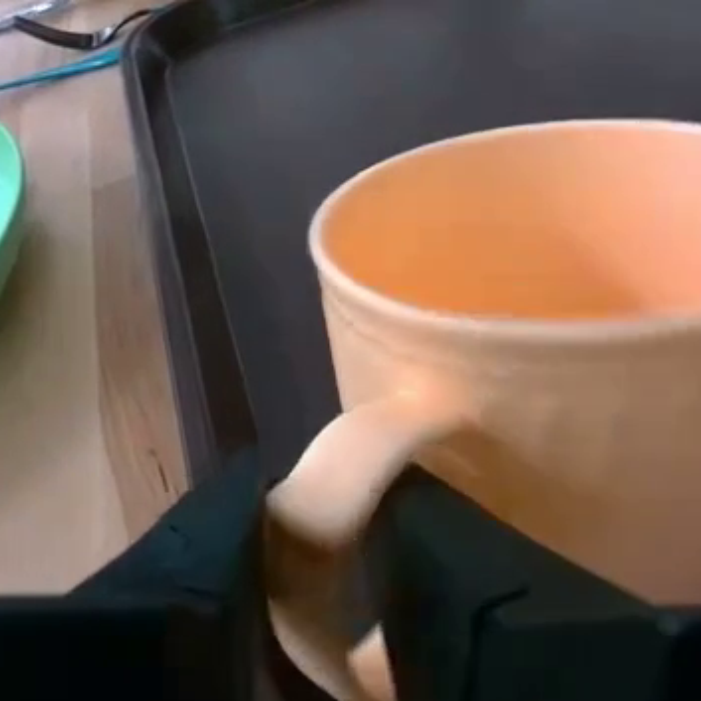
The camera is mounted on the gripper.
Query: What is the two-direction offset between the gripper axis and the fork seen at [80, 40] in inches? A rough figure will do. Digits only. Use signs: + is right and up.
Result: (-6, +5)
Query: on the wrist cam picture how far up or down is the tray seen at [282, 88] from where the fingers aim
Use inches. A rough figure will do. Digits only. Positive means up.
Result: +3
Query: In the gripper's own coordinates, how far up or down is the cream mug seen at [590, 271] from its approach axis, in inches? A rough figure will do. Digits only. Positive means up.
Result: +1
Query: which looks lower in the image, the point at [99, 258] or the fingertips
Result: the fingertips
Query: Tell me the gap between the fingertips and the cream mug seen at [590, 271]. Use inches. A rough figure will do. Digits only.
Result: 3
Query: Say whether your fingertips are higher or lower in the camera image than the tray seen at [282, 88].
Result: lower
